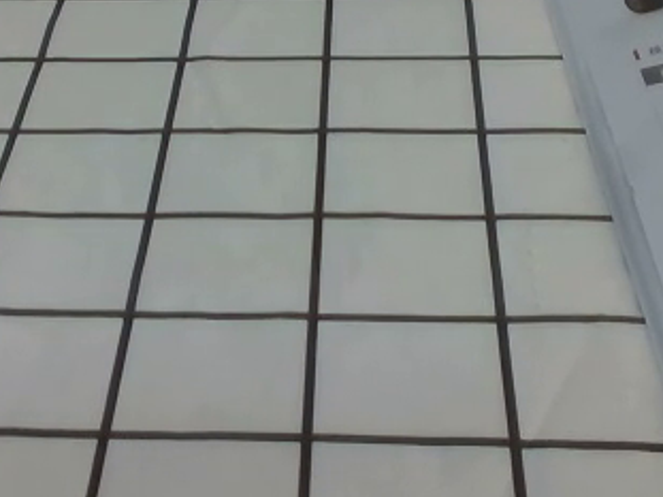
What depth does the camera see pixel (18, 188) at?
375 millimeters
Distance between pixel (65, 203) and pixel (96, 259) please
27 millimeters
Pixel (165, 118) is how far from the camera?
398 millimeters
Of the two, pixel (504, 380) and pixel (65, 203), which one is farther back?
Pixel (65, 203)
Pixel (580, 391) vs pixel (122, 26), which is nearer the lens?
Pixel (580, 391)
